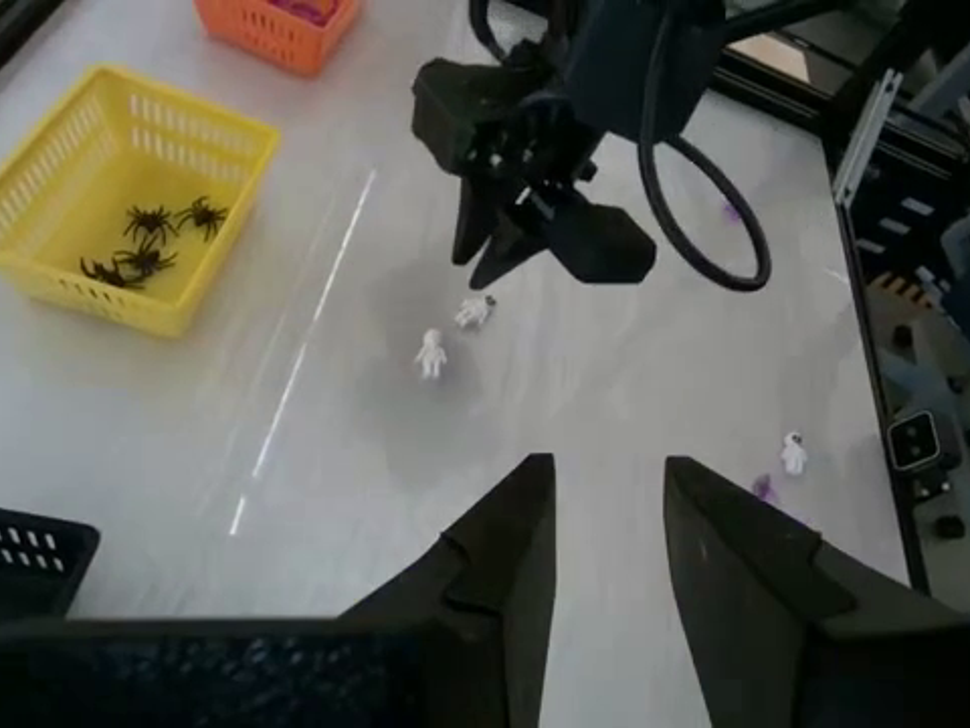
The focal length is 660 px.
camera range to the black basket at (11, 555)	29cm.
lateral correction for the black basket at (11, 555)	Left.
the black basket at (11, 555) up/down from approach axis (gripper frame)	12cm down.
